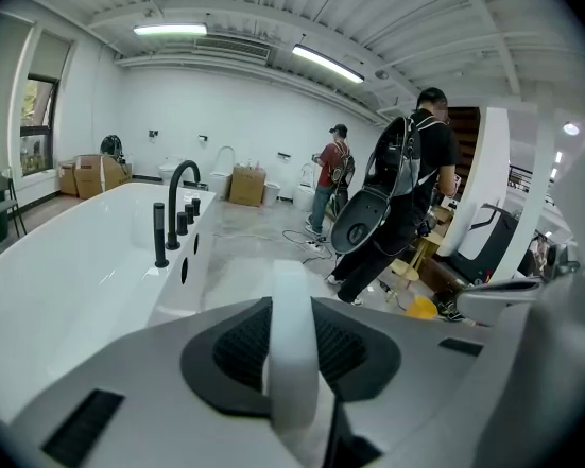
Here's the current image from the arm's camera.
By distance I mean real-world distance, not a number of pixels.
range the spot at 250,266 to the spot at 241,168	1.8m.
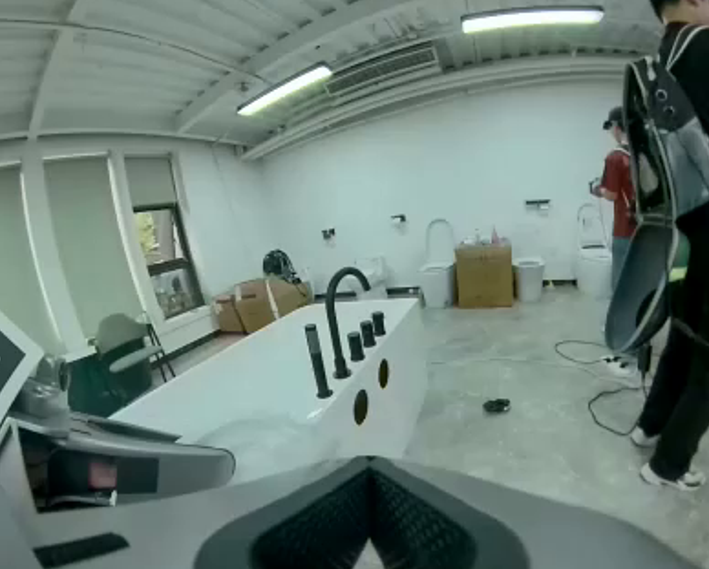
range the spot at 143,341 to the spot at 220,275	1.5m.
